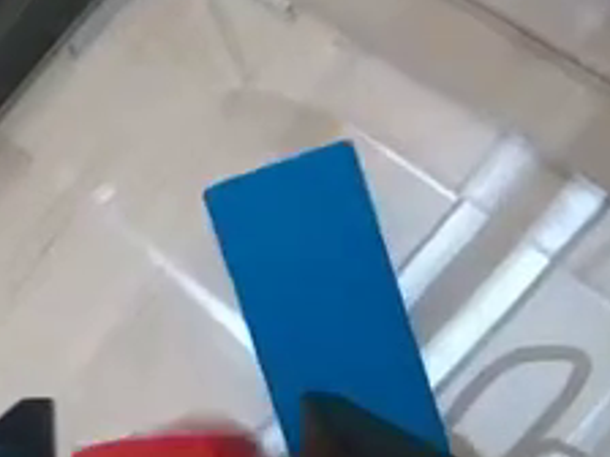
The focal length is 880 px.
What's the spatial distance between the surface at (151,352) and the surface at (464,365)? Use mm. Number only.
67
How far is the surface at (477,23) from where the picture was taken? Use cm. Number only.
21.6
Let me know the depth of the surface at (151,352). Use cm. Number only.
20.0
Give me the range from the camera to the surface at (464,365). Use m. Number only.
0.193
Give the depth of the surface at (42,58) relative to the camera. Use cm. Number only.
22.4
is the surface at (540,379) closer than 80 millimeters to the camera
no
